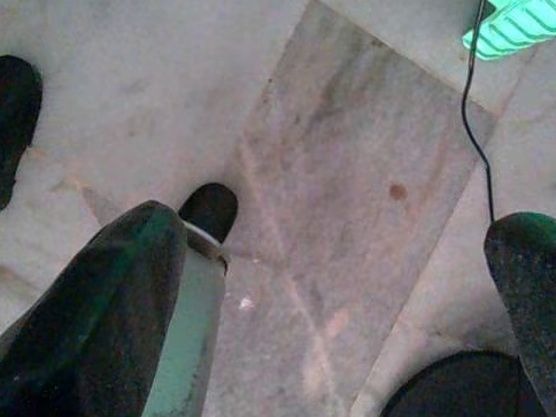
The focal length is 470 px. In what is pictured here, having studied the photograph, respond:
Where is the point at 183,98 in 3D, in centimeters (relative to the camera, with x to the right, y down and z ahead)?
(-12.6, -14.8, 62.4)

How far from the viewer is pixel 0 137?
580mm

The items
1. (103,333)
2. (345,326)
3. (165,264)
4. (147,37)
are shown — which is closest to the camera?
(103,333)

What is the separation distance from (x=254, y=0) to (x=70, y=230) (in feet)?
1.292

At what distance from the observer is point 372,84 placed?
64.2 cm

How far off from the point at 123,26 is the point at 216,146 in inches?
7.64

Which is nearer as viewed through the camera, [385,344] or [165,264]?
[165,264]

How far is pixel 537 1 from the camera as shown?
0.470m

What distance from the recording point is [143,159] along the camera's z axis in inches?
24.81

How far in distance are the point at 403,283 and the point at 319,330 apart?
14.1 cm

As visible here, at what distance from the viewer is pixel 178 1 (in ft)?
1.990

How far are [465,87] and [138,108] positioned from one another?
45.8 centimetres

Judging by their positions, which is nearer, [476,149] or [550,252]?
[550,252]

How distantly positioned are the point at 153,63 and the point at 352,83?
269mm

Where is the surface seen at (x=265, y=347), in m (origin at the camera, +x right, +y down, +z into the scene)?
(-0.017, 0.199, 0.676)

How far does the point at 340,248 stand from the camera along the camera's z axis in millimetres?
667

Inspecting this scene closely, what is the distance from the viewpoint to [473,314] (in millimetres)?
700

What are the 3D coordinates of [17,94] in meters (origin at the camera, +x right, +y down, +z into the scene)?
(-0.320, -0.141, 0.581)

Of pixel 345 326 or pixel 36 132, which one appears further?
pixel 345 326

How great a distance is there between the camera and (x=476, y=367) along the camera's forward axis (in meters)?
0.692

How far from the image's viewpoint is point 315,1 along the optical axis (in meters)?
0.621

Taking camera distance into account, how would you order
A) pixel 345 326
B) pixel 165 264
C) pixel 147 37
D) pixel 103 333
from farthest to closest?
1. pixel 345 326
2. pixel 147 37
3. pixel 165 264
4. pixel 103 333

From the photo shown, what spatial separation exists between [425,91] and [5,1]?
564mm
